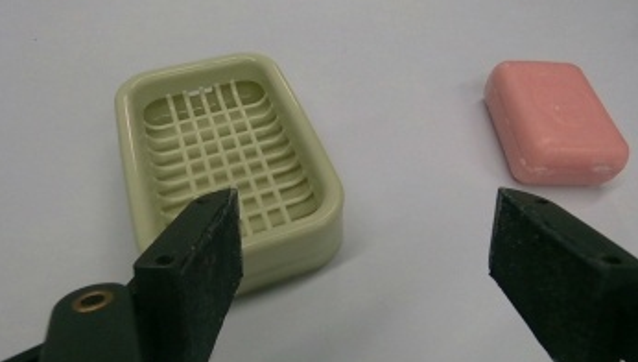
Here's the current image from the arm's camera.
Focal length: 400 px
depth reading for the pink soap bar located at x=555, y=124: 203 mm
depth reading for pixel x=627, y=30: 311 mm
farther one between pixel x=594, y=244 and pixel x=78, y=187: pixel x=78, y=187
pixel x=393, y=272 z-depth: 180 mm
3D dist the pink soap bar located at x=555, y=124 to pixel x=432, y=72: 92 mm
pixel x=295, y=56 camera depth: 277 mm
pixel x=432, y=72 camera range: 270 mm
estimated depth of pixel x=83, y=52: 273 mm
